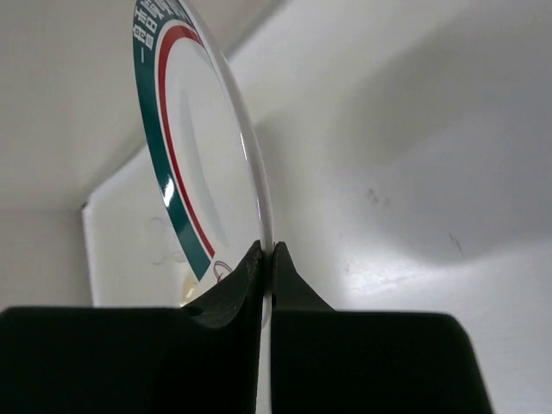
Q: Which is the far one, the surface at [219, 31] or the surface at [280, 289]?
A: the surface at [219, 31]
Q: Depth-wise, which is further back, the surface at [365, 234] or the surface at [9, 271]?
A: the surface at [9, 271]
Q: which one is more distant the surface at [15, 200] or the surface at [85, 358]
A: the surface at [15, 200]
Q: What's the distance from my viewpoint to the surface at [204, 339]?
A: 4.4 centimeters
